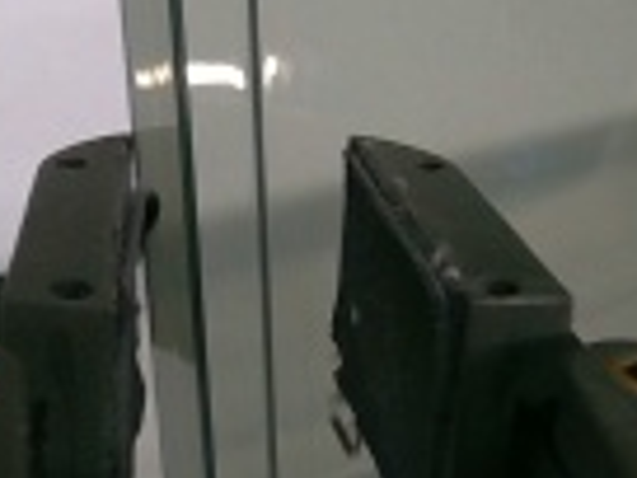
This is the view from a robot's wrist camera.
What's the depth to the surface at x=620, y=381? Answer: Looking through the camera, the surface at x=620, y=381 is about 76 millimetres away.
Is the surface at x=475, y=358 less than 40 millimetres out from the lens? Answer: nope
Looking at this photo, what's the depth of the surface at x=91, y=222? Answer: The surface at x=91, y=222 appears at a camera distance of 92 millimetres.
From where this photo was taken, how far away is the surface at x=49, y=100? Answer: Seen from the camera, the surface at x=49, y=100 lies at a depth of 171 millimetres.
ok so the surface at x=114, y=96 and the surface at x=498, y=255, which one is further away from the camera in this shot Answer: In this photo, of the surface at x=114, y=96 and the surface at x=498, y=255, the more distant one is the surface at x=114, y=96.
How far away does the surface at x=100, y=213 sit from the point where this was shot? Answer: Along the camera's viewing axis, the surface at x=100, y=213 is 93 millimetres out.
